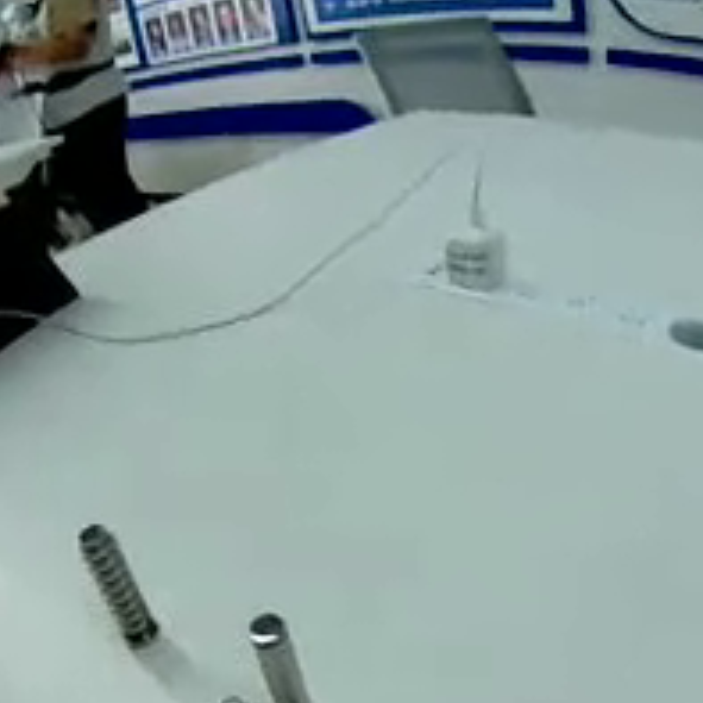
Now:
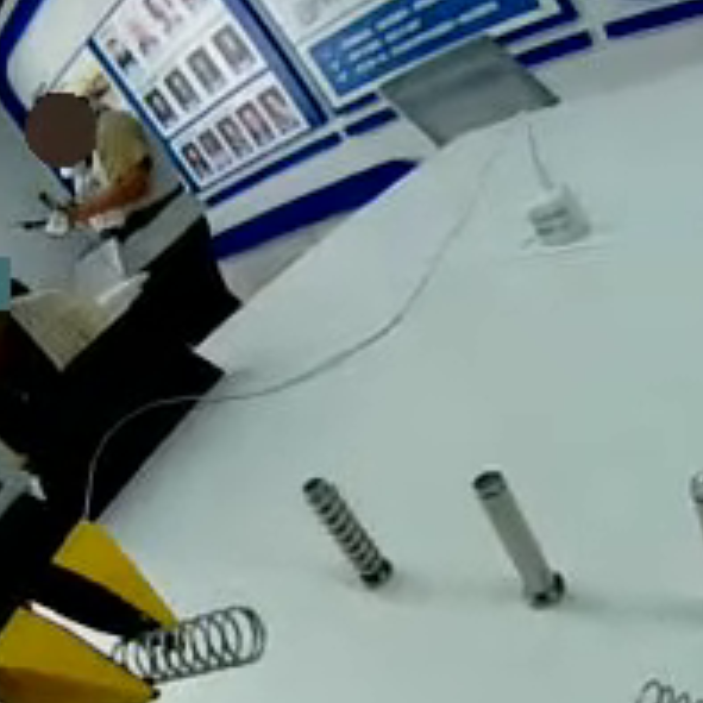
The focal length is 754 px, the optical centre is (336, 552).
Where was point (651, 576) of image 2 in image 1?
out of view
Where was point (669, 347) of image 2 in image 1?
[535, 469]
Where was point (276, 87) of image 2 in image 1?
out of view
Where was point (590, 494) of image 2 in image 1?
[389, 625]
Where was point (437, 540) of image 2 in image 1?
[213, 614]
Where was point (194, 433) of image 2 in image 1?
[24, 360]
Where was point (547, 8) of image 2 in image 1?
[559, 13]
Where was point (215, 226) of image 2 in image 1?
[140, 109]
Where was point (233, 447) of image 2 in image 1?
[57, 391]
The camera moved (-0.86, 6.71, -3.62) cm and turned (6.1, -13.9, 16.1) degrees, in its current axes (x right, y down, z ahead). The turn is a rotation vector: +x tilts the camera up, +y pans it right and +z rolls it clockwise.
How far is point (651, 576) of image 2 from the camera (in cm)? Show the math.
Same point in image 1: out of view, so can't triangulate
Estimated depth: about 26.0 cm
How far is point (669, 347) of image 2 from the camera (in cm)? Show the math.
Same point in image 1: (535, 469)
Lens distortion: too large to triangulate
Estimated depth: about 35.9 cm
